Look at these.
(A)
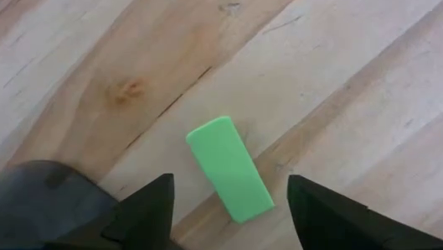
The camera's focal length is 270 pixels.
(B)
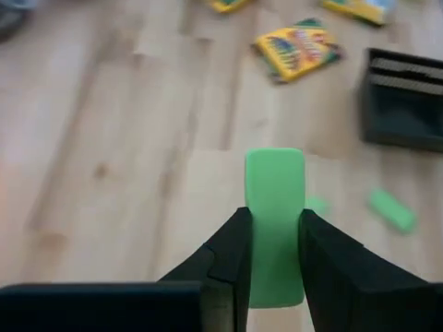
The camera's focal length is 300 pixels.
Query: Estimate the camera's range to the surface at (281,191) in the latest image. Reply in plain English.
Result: Roughly 10.4 centimetres from the viewpoint.
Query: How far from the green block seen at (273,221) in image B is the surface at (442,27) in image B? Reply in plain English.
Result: 53.0 centimetres or so.
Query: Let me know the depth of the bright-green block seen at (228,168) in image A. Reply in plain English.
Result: It's roughly 13.1 centimetres from the lens.
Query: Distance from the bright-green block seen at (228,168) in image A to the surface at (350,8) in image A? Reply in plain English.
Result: My estimate is 8.9 centimetres.
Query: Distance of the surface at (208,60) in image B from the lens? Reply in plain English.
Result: 38.1 centimetres.
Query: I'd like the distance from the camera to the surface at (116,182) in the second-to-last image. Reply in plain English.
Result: It's 13.2 centimetres away.
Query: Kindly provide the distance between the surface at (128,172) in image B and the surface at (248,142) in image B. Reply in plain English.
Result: Best guess: 13.5 centimetres.
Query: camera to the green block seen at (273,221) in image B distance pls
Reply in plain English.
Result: That's 10.3 centimetres.
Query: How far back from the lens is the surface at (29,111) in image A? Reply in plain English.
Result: Estimated at 11.7 centimetres.
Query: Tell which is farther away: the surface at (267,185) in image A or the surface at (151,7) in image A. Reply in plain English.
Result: Probably the surface at (267,185) in image A.
